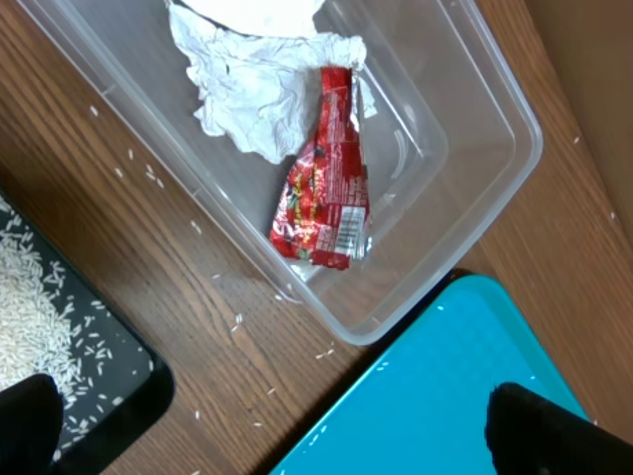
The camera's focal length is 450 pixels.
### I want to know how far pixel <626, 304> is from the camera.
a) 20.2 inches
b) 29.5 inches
a

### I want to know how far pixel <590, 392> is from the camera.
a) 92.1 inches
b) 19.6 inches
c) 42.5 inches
b

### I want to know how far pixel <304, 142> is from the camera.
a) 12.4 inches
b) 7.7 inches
a

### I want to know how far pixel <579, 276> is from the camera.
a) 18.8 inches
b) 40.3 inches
a

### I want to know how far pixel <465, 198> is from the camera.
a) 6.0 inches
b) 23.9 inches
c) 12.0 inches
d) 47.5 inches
c

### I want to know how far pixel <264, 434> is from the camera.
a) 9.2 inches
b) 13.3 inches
b

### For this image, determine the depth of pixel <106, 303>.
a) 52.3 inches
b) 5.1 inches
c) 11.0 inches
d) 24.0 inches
c

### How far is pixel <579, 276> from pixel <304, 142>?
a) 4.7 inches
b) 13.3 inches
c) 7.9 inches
b

